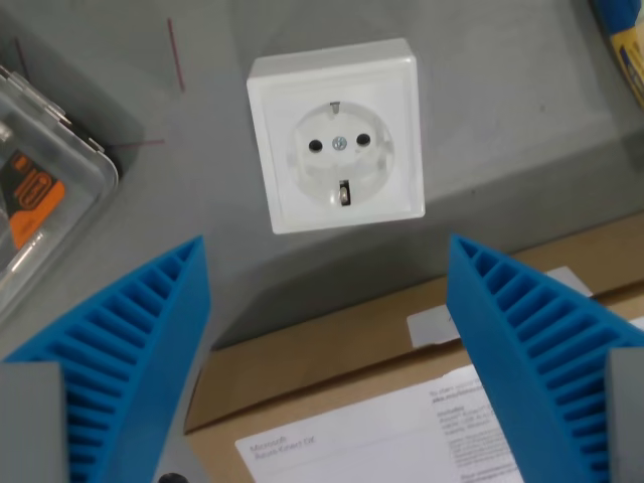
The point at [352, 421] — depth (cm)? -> 26 cm
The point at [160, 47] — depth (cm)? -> 26 cm
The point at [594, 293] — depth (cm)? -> 24 cm
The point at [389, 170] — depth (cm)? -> 23 cm
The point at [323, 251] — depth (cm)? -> 30 cm
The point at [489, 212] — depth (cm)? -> 29 cm
